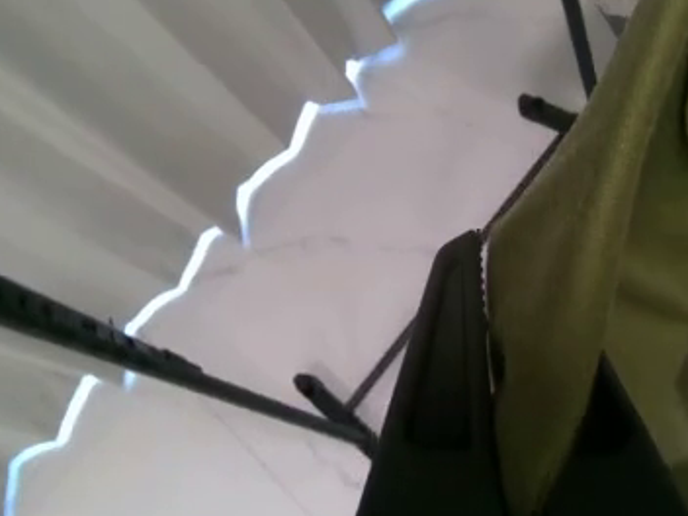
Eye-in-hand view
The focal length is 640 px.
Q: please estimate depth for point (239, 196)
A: 1.55 m
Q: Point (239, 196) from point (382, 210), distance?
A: 0.37 m
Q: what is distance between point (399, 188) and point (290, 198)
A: 0.28 m
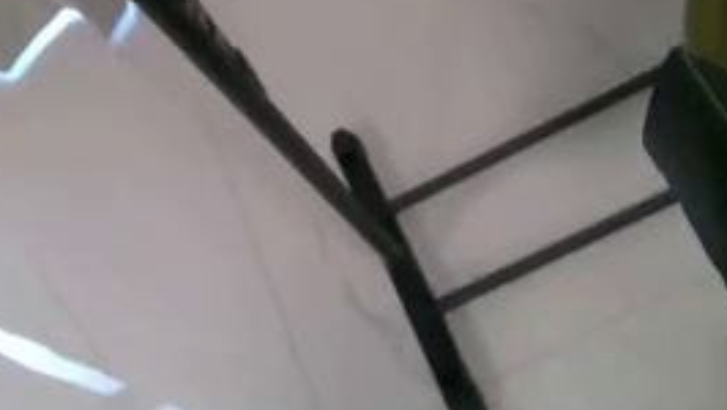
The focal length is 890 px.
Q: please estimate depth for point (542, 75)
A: 1.19 m
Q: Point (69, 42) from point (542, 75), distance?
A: 0.77 m
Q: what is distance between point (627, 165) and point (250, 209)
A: 0.49 m
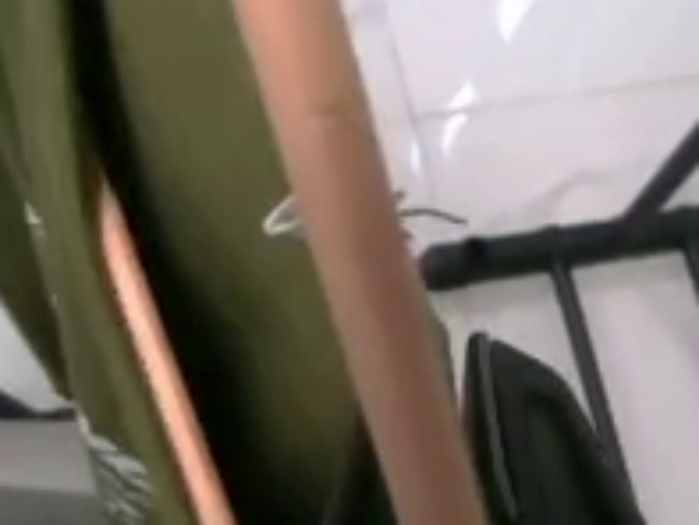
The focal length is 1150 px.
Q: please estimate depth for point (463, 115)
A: 1.19 m
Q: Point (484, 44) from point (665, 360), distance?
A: 0.38 m
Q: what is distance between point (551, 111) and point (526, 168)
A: 0.07 m
